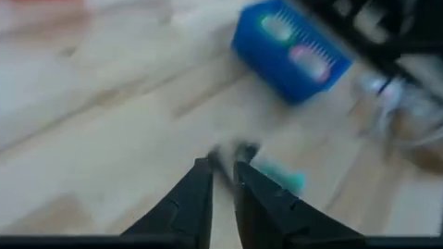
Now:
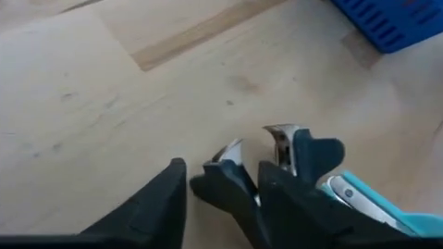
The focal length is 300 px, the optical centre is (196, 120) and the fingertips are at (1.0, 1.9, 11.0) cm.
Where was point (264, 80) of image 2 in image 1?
[232, 120]
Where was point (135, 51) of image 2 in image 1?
[172, 109]
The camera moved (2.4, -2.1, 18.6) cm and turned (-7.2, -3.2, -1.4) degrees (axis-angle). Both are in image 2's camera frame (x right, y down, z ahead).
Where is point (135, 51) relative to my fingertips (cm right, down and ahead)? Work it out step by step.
Match in image 1: (172, 109)
Lens distortion: small
With the camera's turn undone = (172, 109) rotated by (7.2, 3.2, 1.4) degrees = (189, 71)
Parallax in x = 189 - 135 = 54 px
Pixels from centre = 189 - 196 = -7 px
Depth = (focal length × move right - pixels from centre × move ahead) / parallax = (300 × 2.4 - (-7) × 18.6) / 54 = (720 - (-130.2)) / 54 = 850.2 / 54 = 15.7 cm
Right of the camera = (x - centre x) × depth / focal length = (135 - 196) × 15.7 / 300 = -3.2 cm
Down from the camera = (y - centre y) × depth / focal length = (51 - 120) × 15.7 / 300 = -3.6 cm
Offset = (right, down, depth) - fingertips = (-3.2, -3.6, 15.7) - (1.0, 1.9, 11.0) = (-4.2, -5.5, 4.7) cm
Would the fingertips close on that exact spot? no
